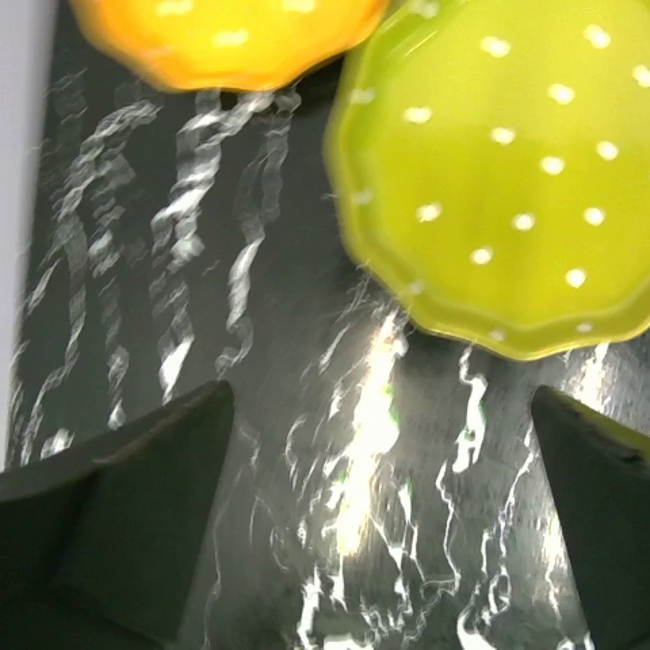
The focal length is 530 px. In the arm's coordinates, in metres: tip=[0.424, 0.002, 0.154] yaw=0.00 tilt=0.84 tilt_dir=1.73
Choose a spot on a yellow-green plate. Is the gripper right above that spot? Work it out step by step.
Yellow-green plate: pixel (546, 163)
Spot straight below the gripper: (429, 355)
Gap right in the picture ≈ 0.056 m
Gap up in the picture ≈ 0.097 m
Picture right, in the arm's axes = (cos(yaw), sin(yaw)) = (cos(0.00), sin(0.00)) = (1.000, 0.000)
Picture up, in the arm's axes = (-sin(yaw), cos(yaw)) = (0.000, 1.000)
Move = gap right × picture right + gap up × picture up = 0.056 × (1.000, 0.000) + 0.097 × (0.000, 1.000) = (0.056, 0.097) m
Target = tip + move = (0.424, 0.002) + (0.056, 0.097) = (0.480, 0.099) m
Distance to move = √(0.056² + 0.097²) = 0.112 m
Lined up (within 0.02 m)? 0.112 ≥ 0.02, so no
